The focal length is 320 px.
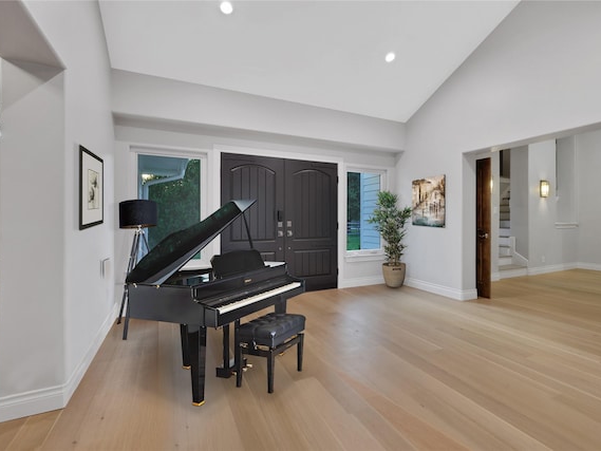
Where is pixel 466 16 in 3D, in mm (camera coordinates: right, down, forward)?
(2198, -2770, 4132)

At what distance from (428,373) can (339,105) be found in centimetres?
414

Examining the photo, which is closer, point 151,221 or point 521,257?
point 151,221

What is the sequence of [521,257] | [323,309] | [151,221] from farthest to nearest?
[521,257]
[323,309]
[151,221]

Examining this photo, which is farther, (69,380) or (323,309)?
(323,309)

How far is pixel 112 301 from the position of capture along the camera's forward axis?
3.99 meters

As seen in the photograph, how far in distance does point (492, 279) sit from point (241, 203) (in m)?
5.90

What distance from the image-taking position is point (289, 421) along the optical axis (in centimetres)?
197

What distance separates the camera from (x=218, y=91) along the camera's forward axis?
14.6ft

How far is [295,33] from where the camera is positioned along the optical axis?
3.90m

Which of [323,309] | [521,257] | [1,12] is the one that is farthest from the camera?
[521,257]

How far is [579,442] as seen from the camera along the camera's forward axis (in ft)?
5.78

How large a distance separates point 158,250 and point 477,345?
3139 millimetres

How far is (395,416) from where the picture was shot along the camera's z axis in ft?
6.61

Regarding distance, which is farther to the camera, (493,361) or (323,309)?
(323,309)

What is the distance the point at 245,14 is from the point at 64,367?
3.74m

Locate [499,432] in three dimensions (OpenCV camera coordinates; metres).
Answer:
(1.18, 1.23, 1.85)

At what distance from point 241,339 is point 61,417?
120 cm

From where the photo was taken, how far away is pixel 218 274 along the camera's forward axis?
2.63 m

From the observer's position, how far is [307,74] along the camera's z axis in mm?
4510

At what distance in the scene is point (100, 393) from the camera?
7.76ft

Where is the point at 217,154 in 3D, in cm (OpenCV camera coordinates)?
(-124, -106, 476)

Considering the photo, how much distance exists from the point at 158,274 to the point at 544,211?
8434 millimetres
